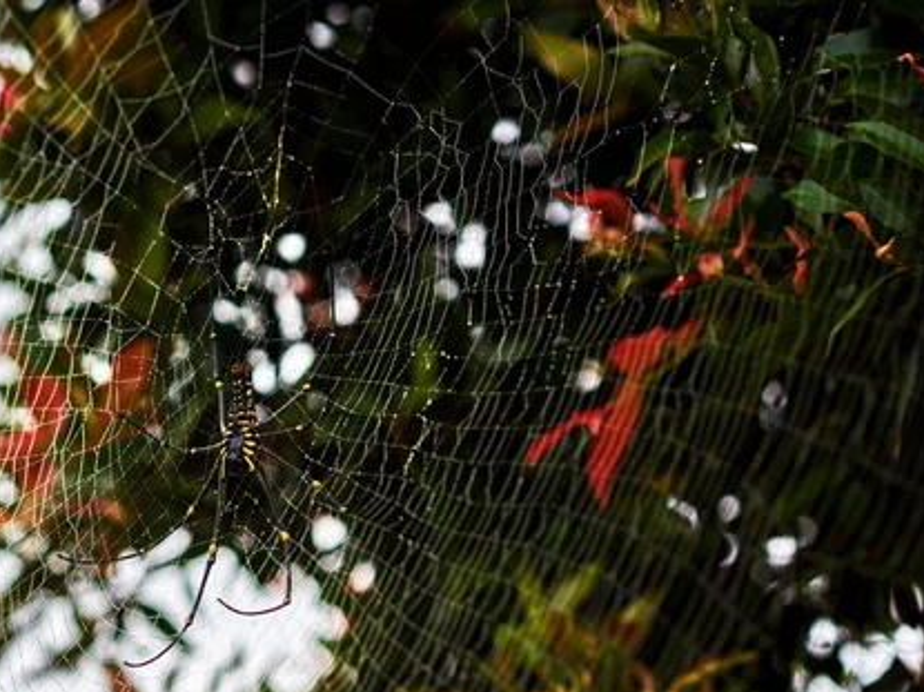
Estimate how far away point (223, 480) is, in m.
0.982
